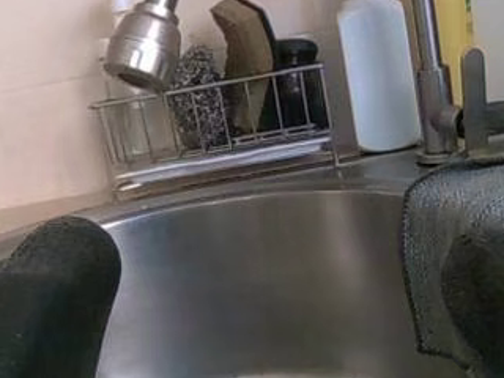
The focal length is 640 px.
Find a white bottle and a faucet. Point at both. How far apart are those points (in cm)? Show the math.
White bottle: at (372, 16), depth ≈ 54.4 cm
Faucet: at (140, 57), depth ≈ 35.8 cm
Offset in the image plane ≈ 18.2 cm
Depth offset = 54.4 - 35.8 = 18.6 cm
Straight-line distance = √(offset in the image plane² + depth offset²) = √(18.2² + 18.6²) = 26.0 cm
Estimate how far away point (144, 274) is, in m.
0.541
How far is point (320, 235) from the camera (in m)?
0.518
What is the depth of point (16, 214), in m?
0.626
